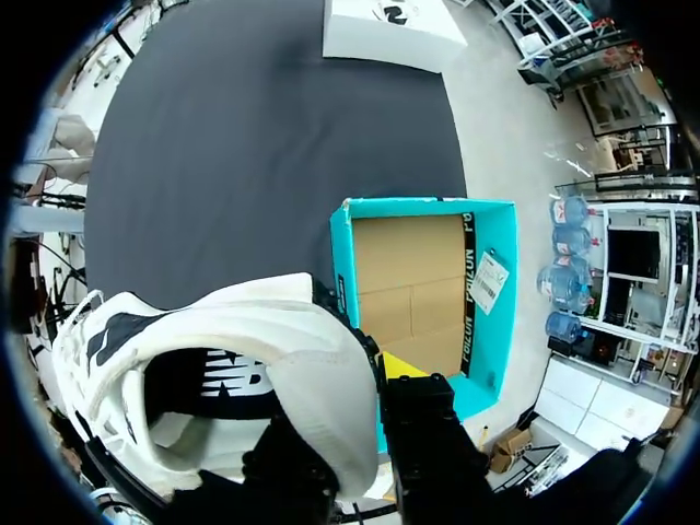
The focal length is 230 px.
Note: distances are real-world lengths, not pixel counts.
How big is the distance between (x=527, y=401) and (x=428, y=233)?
2.914 metres

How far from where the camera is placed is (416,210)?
35.7cm

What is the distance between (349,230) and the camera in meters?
0.254

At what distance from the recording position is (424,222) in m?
0.438

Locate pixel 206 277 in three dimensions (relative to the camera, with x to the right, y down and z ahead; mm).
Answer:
(-293, 15, 346)

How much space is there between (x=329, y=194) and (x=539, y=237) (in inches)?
80.04

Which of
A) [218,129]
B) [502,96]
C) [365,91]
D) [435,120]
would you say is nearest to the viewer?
[218,129]

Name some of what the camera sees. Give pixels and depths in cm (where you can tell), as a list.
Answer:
- sneaker (219, 372)
- teal shoebox (498, 327): 38.2 cm
- brown cardboard floor (410, 283): 44.6 cm
- white shoebox (384, 28)

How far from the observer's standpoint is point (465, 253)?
0.469 metres

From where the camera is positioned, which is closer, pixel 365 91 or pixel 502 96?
pixel 365 91

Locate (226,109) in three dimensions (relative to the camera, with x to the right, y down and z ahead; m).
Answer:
(-0.280, -0.320, 0.314)

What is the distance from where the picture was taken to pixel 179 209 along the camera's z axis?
31.7cm

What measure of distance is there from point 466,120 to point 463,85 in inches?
15.09

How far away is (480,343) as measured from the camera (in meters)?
0.434

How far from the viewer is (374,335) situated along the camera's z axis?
437 millimetres

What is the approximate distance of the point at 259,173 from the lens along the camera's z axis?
354 millimetres

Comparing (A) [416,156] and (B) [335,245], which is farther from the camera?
(A) [416,156]

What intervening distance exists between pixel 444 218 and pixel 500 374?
34.4 centimetres
